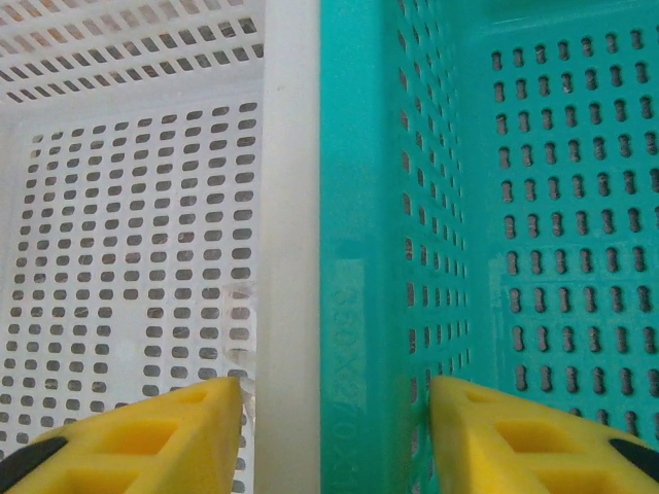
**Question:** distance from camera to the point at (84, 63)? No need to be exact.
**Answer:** 0.20 m.

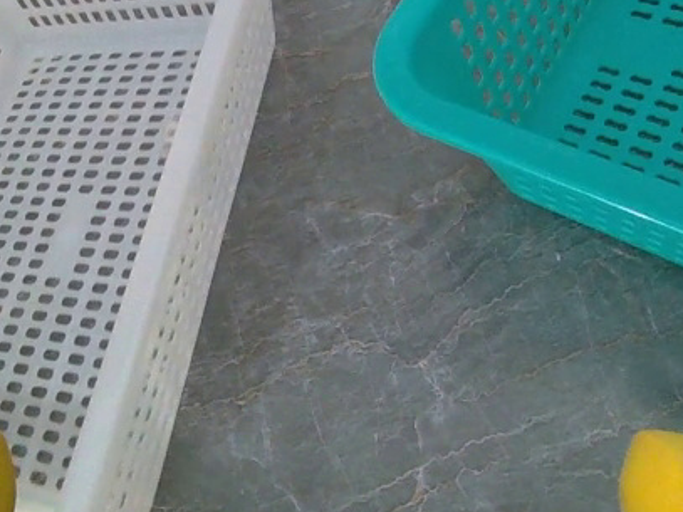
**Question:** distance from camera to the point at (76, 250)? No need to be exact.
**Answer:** 0.35 m.

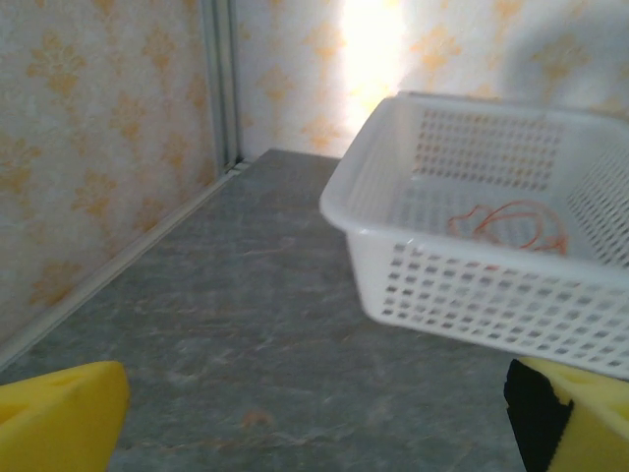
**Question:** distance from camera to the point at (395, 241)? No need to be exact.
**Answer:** 0.21 m.

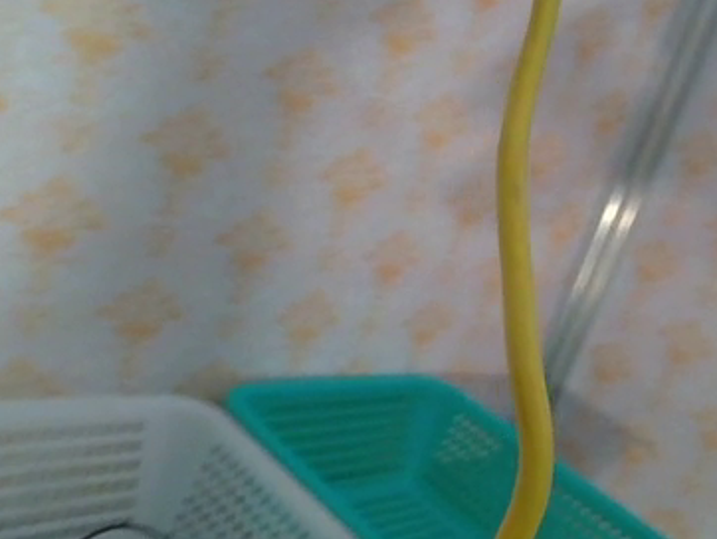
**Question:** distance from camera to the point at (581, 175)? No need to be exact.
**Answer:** 0.80 m.

